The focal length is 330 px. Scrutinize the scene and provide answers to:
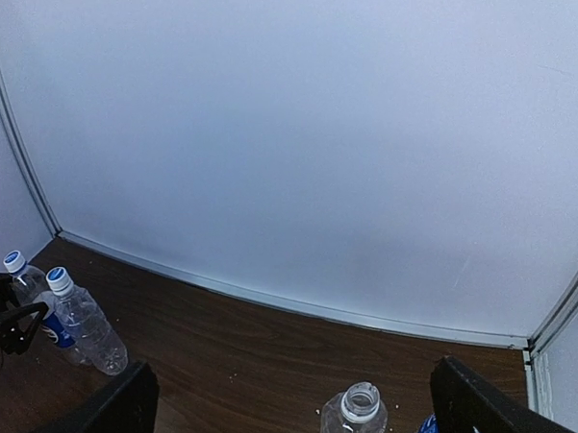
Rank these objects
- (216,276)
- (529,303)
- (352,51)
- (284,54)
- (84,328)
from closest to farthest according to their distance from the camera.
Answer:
1. (352,51)
2. (284,54)
3. (84,328)
4. (529,303)
5. (216,276)

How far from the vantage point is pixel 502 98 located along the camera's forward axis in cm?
28.2

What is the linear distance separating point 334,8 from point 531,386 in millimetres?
620

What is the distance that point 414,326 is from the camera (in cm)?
51.0

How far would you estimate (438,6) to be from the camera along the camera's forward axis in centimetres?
25.4

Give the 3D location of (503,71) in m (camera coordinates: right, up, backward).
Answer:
(0.224, 0.150, -0.266)

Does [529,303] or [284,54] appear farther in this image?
[529,303]

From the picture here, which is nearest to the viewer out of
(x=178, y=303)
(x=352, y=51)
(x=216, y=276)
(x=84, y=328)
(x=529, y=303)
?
(x=352, y=51)

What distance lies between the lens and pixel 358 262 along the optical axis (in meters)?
0.483

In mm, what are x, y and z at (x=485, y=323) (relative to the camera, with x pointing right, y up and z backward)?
(337, -185, -471)

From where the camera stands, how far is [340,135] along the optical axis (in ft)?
1.234

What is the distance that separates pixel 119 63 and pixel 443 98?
447 mm

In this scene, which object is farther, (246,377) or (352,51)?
(246,377)

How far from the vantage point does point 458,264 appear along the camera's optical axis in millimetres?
425

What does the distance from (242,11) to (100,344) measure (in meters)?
0.482

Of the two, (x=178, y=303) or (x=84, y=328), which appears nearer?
(x=84, y=328)

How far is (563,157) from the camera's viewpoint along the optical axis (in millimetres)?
287

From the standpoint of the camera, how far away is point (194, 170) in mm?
482

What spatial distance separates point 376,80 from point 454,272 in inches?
11.65

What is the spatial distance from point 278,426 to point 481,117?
46.5cm

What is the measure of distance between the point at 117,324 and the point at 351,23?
0.600 metres

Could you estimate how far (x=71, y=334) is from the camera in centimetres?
36.4

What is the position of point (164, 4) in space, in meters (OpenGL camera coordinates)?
(-0.161, 0.273, -0.338)
